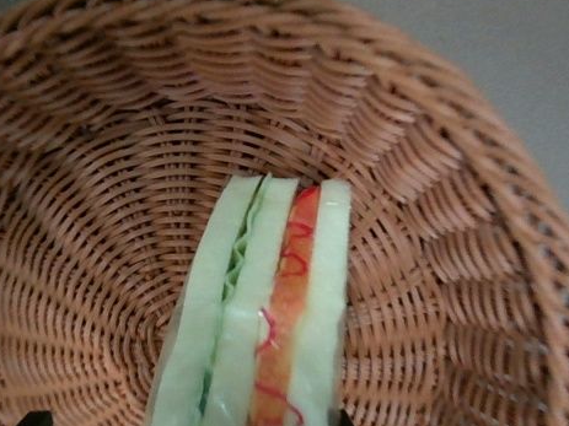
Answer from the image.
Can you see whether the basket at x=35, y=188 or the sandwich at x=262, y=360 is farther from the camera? basket
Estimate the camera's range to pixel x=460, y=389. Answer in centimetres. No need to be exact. 21
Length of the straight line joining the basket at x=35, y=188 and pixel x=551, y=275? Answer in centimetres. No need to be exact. 21
